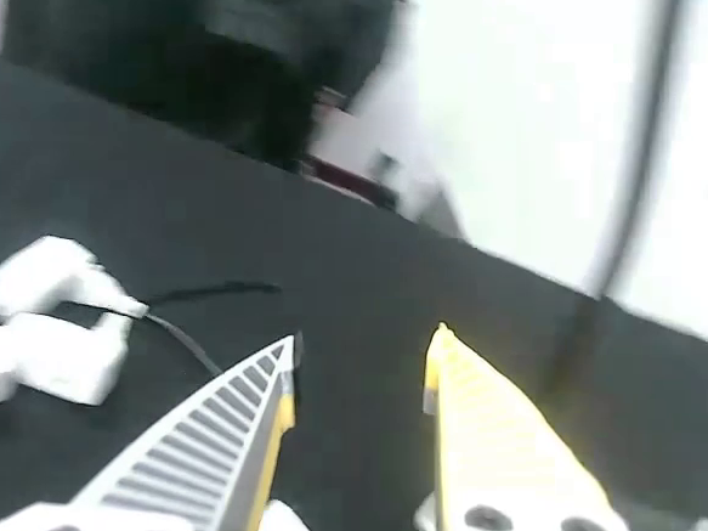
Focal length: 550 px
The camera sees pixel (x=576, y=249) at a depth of 102.3 cm.
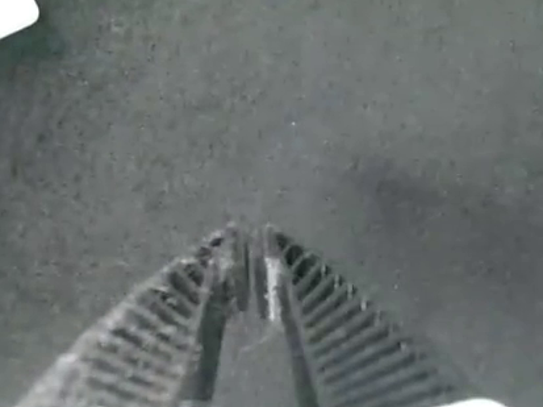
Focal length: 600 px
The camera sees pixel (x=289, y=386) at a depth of 18.7 cm.
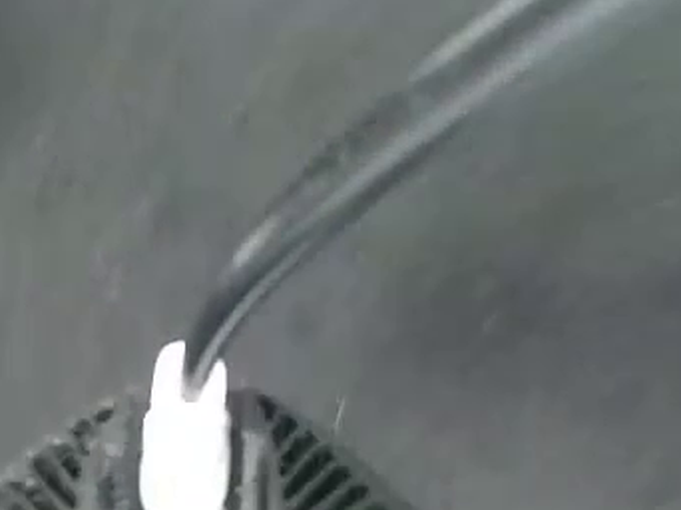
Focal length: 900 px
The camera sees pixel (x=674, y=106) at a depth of 19.1 cm.
